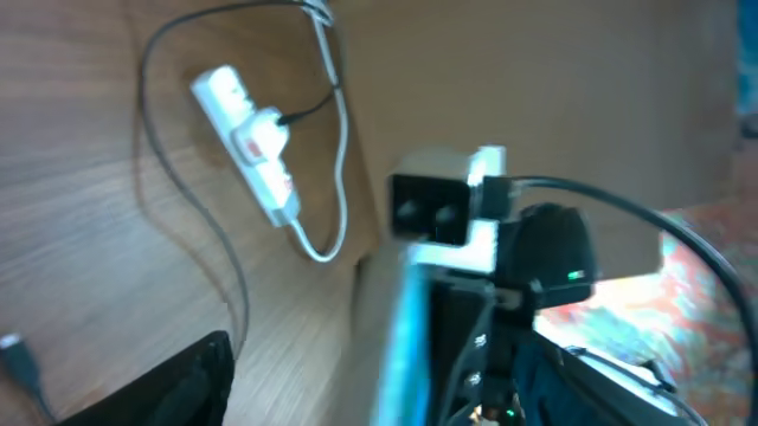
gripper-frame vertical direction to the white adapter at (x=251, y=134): Down
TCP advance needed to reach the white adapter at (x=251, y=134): 13.1 in
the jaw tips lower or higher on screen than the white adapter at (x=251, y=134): Lower
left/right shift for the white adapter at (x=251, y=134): Left: 5.3 in
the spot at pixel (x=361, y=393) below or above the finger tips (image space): Below
